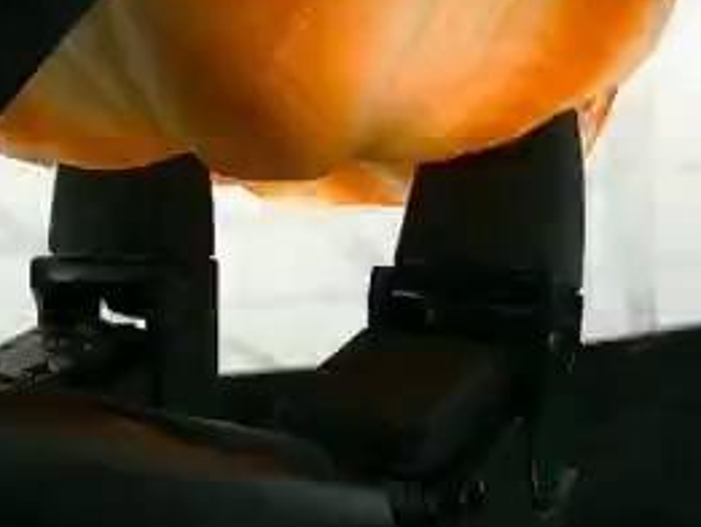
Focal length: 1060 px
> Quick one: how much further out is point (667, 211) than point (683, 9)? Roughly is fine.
~0.12 metres
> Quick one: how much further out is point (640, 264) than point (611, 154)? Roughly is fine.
~0.10 metres
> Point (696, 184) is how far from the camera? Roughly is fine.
~0.29 metres
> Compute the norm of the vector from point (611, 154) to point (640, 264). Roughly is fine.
~0.11 metres
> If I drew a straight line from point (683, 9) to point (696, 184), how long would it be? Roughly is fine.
~0.10 metres
